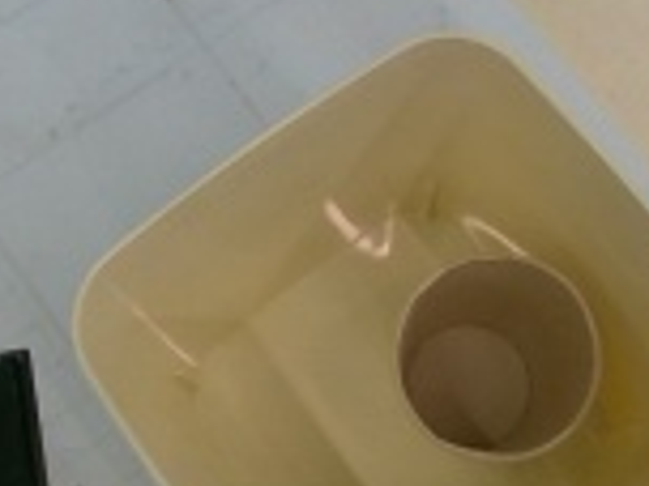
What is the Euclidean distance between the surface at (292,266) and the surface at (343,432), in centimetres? That's roughly 7.3 cm.
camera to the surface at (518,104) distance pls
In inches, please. Roughly 11.5 in.
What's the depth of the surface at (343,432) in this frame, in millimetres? 385 mm or so.
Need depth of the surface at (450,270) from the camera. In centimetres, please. Estimated at 32.3 cm.
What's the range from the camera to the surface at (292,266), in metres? I'd estimate 0.384 m.
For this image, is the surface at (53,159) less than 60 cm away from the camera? yes
